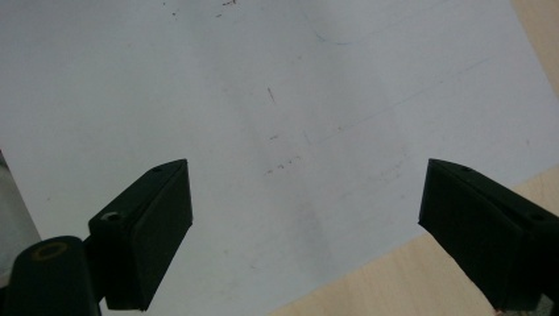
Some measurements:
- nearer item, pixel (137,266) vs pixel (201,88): pixel (137,266)
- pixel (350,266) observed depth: 10.2 inches
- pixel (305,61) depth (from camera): 10.6 inches
